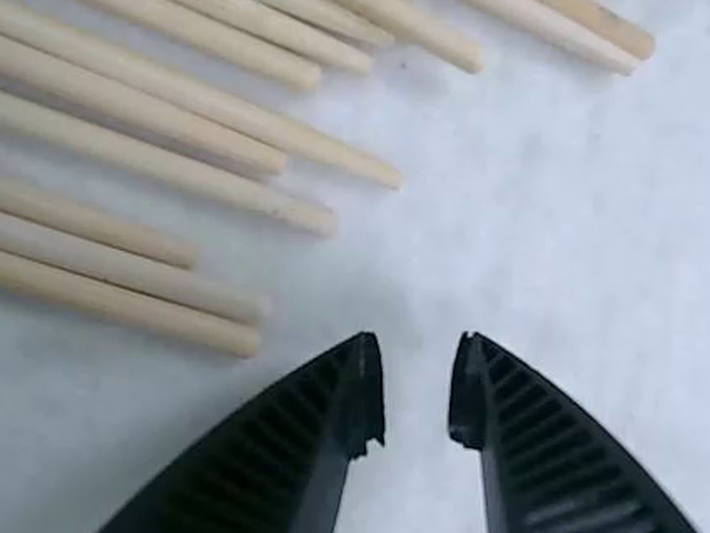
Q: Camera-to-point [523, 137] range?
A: Close to 154 mm.
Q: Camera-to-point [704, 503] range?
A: Close to 159 mm.
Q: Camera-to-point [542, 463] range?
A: Close to 99 mm.
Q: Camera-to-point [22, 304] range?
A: Close to 137 mm.
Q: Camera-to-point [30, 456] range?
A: Close to 136 mm.
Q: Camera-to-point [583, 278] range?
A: Close to 155 mm.
